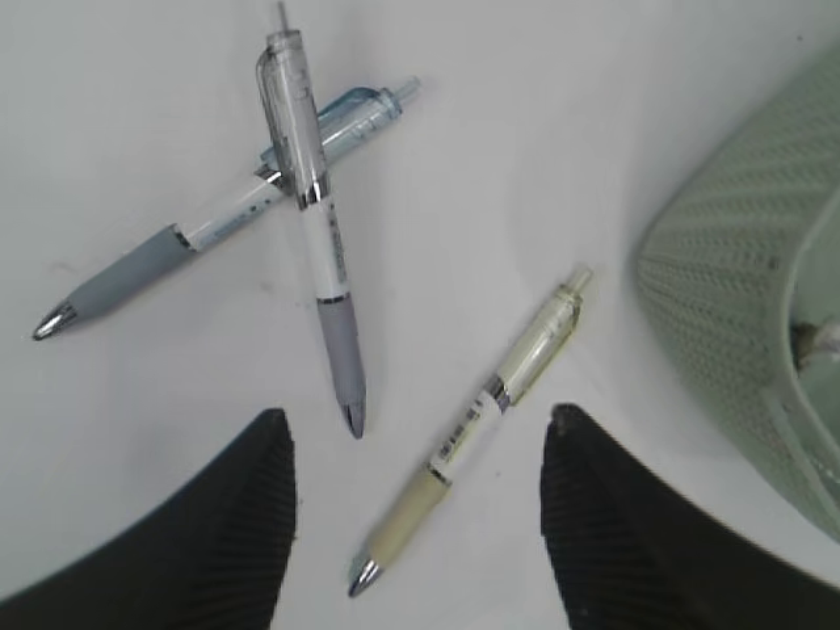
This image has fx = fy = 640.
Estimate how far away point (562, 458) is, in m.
0.106
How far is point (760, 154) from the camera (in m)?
0.213
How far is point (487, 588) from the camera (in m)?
0.262
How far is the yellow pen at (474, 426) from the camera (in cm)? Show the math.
Actual size: about 15.1 cm
Edges: (349, 592), (591, 274)
Size in pixels = sqrt((591 - 349)^2 + (592 - 274)^2) = 400 px
Depth = focal length * actual size / size in pixels = 640 * 15.1 / 400 = 24.2 cm
